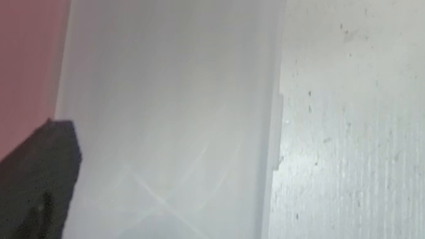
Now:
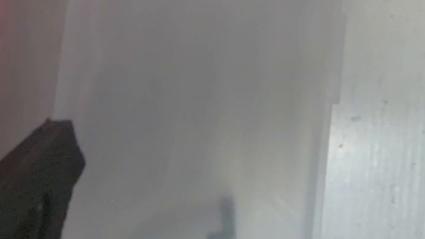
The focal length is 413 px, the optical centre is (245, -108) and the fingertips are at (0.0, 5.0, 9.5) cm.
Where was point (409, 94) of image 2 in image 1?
[367, 116]
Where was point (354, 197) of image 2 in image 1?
[328, 205]
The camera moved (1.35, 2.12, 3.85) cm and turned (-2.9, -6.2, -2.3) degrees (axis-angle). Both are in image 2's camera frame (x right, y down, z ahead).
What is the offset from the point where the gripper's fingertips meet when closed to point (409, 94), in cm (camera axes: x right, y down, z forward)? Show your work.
Same point in image 1: (367, 116)
Lens distortion: small
With the camera's turn undone = (367, 116) rotated by (2.9, 6.2, 2.3) degrees = (404, 103)
Disparity in y = 103 - 94 = 9 px, too small to triangulate
Estimated depth: about 15.2 cm
Right of the camera: about 6.0 cm
Down from the camera: about 6.9 cm
From the fingertips = (right, down, depth) - fingertips = (6.0, 6.9, 15.2) - (0.0, 5.0, 9.5) = (6.0, 1.9, 5.7) cm
Is that point where the fingertips would close? no
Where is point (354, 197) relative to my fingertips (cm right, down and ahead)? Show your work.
Same point in image 1: (328, 205)
Lens distortion: small, but non-square pixels can throw off triangulation
Estimated depth: about 14.3 cm
Right of the camera: about 3.7 cm
Down from the camera: about 9.9 cm
From the fingertips = (right, down, depth) - fingertips = (3.7, 9.9, 14.3) - (0.0, 5.0, 9.5) = (3.7, 4.9, 4.8) cm
Is that point where the fingertips would close? no
